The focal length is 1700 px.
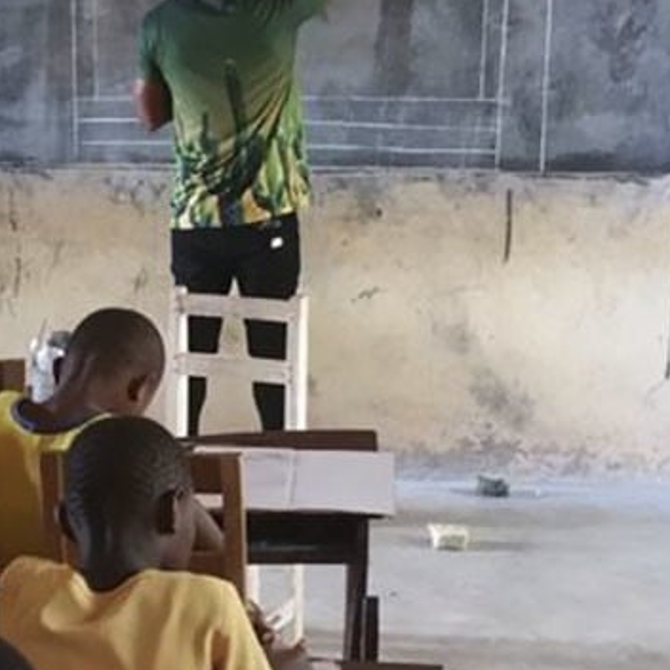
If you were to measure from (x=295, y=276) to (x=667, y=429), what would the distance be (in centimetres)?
133

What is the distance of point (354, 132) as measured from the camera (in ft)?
16.4

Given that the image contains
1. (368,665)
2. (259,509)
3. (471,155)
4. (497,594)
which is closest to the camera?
(368,665)

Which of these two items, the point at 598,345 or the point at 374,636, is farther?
the point at 598,345

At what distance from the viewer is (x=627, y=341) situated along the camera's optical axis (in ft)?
16.6

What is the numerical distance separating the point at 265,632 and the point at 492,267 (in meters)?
2.89

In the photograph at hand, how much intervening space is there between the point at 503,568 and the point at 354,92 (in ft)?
4.82

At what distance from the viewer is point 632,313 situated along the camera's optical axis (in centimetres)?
504

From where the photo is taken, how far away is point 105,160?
5087 millimetres

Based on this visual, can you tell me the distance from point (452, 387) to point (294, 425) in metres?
1.50

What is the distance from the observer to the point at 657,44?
4871 mm

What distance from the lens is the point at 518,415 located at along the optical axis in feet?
16.8

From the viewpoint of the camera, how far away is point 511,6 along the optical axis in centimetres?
487

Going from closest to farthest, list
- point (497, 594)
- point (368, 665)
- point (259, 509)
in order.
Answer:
point (368, 665), point (259, 509), point (497, 594)

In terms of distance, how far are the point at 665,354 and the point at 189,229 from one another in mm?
1524

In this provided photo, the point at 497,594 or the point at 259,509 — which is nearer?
the point at 259,509

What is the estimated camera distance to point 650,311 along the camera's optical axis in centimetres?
503

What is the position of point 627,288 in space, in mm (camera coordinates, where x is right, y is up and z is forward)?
(851, 136, 5026)

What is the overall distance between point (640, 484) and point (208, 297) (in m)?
1.87

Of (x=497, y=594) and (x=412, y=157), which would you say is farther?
(x=412, y=157)

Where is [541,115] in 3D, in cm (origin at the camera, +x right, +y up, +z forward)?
(59, 63, 495)

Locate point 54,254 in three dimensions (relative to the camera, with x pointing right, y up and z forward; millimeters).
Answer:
(-857, 247, 5154)

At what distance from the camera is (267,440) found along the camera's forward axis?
313cm
